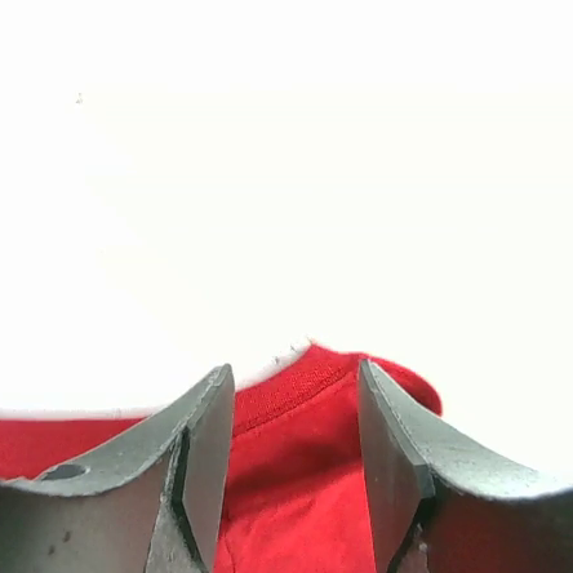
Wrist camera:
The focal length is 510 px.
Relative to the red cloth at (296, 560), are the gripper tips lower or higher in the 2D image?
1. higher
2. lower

1

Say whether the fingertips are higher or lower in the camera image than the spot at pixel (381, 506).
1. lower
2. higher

2

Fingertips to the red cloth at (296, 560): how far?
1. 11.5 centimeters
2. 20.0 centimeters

1

